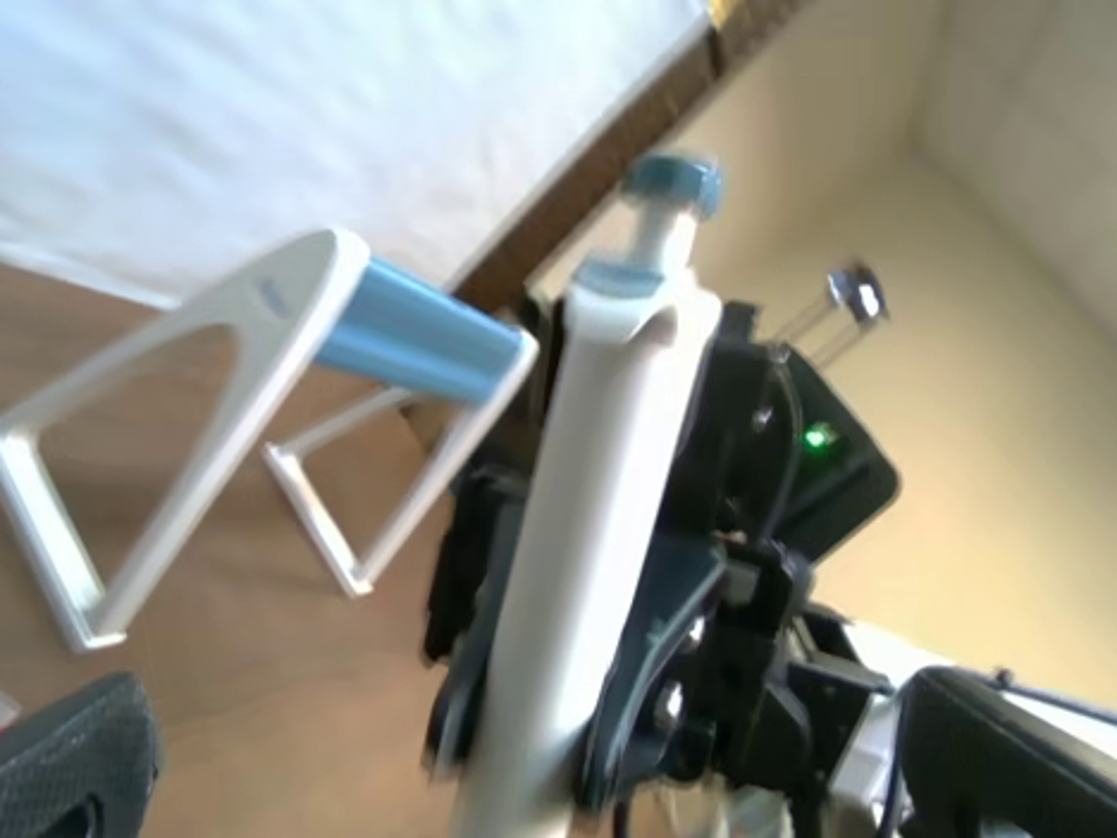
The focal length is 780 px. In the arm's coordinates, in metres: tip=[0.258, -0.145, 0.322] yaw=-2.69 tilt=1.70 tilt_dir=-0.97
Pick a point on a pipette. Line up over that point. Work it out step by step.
Pipette: at (583, 526)
Where the gripper would land: below the image
Gap right in the image ≈ -0.001 m
Gap up in the image ≈ 0.038 m
Image right, in the arm's axes = (cos(yaw), sin(yaw)) = (cos(-2.69), sin(-2.69)) = (-0.900, -0.436)
Image up, in the arm's axes = (-sin(yaw), cos(yaw)) = (0.436, -0.900)
Move = gap right × image right + gap up × image up = -0.001 × (-0.900, -0.436) + 0.038 × (0.436, -0.900) = (0.017, -0.034) m
Goal = tip + move = (0.258, -0.145) + (0.017, -0.034) = (0.275, -0.179) m
Length of the move = √(0.017² + (-0.034)²) = 0.038 m
Already lined up (within 0.02 m)? 0.038 ≥ 0.02, so no
